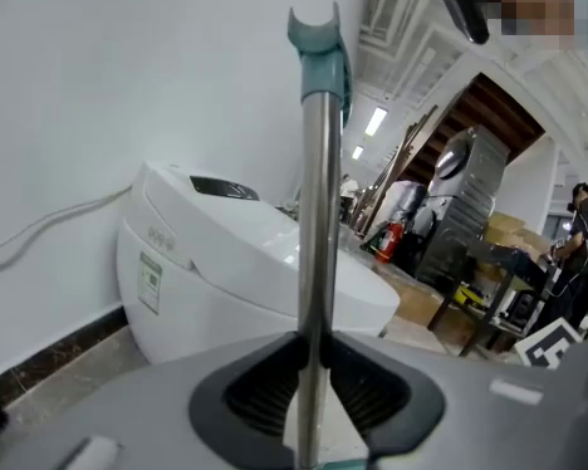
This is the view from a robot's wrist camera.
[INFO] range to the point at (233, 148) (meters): 0.687
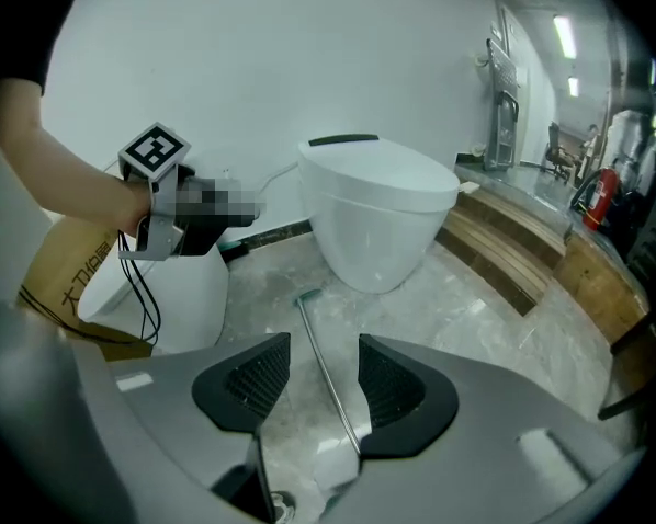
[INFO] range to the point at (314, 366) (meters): 0.458
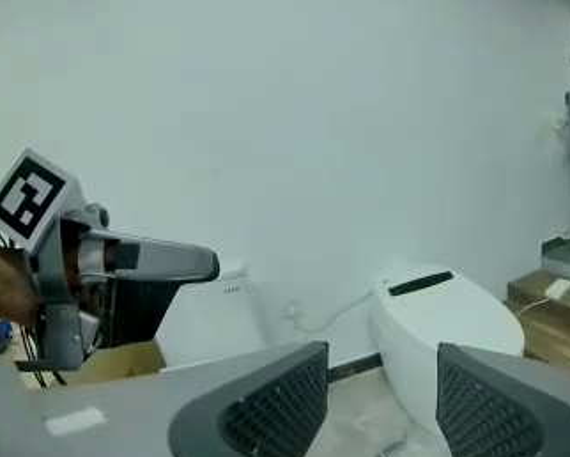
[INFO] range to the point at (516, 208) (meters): 1.144
